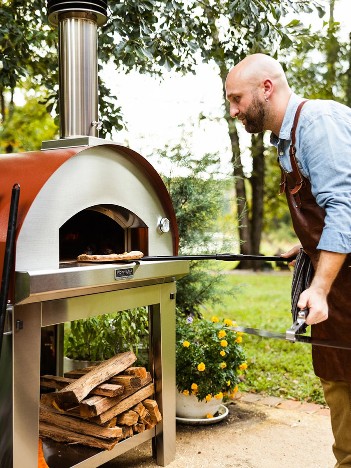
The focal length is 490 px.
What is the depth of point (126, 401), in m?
2.66
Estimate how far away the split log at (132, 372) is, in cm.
280.1
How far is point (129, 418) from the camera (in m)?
2.65
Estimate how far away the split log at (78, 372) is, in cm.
296.7
